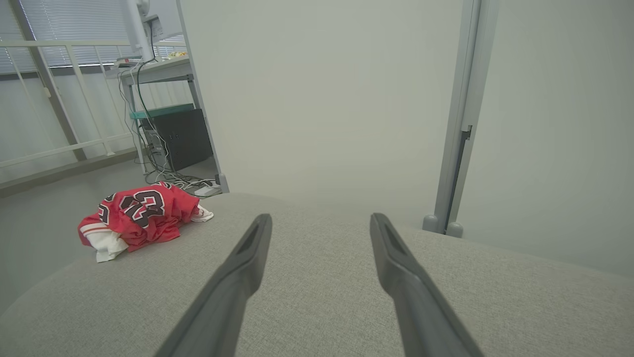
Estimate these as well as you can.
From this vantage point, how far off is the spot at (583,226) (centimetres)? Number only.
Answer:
51.3
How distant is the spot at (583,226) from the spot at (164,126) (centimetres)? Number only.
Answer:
243.0
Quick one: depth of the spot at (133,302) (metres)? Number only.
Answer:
0.328
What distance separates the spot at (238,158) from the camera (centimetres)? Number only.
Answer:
110.3
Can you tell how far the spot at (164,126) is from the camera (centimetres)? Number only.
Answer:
197.3
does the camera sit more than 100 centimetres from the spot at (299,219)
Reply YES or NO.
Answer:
NO
